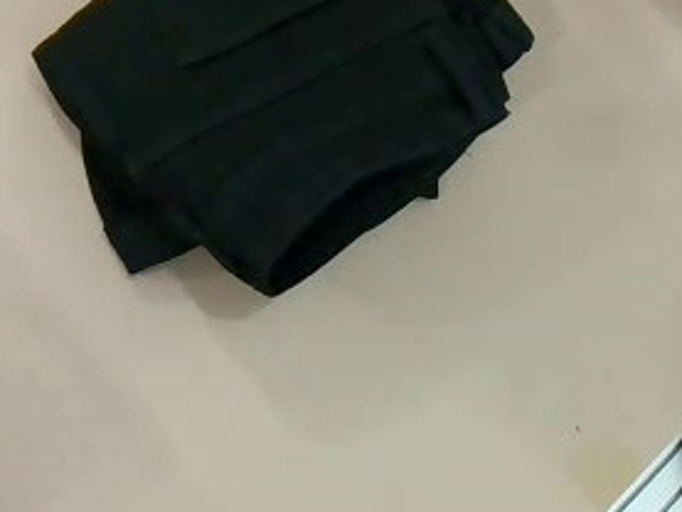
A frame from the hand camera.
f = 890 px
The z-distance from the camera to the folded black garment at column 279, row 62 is 42.8 cm.
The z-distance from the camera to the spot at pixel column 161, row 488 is 45.1 cm.
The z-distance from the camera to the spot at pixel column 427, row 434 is 49.2 cm.
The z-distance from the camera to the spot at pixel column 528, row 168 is 54.5 cm.
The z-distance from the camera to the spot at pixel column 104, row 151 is 44.4 cm.
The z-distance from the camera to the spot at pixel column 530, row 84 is 55.9 cm.
